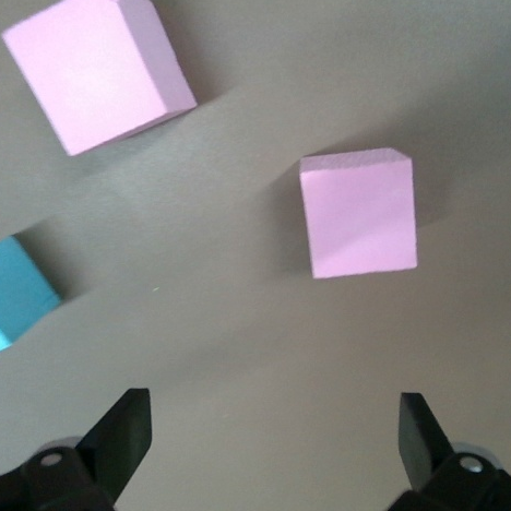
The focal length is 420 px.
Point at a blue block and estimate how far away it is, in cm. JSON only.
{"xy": [1, 293], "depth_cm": 27.4}
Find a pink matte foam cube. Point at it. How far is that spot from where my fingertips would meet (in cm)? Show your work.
Where the fingertips would meet: pixel (275, 413), depth ≈ 16.4 cm
Pink matte foam cube: pixel (94, 55), depth ≈ 20.6 cm
Ahead = object depth − fingertip depth = 20.6 − 16.4 = 4.2 cm
Right of the fingertips ≈ -9.2 cm
Down from the fingertips ≈ -16.0 cm
Straight-line distance = √(ahead² + right² + down²) = √(4.2² + (-9.2)² + (-16.0)²) = 18.9 cm
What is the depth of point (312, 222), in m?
0.234
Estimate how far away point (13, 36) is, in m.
0.204
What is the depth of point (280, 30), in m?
0.253
